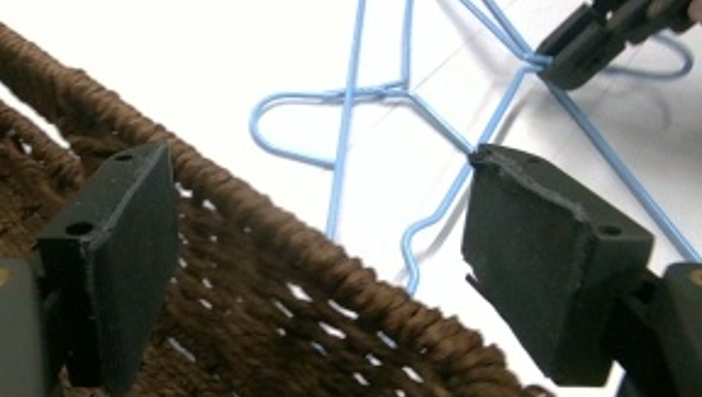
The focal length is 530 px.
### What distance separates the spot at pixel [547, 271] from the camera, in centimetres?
Roughly 9.1 cm from the viewpoint.

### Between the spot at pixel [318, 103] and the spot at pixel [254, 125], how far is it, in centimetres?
That's roughly 4.3 cm.

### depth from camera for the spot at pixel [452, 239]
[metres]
0.271 m or so.

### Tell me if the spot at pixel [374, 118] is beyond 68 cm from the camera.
No.

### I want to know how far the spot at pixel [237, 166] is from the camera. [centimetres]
28.2 cm from the camera.

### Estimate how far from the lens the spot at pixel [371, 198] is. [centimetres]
Maybe 28.1 cm.

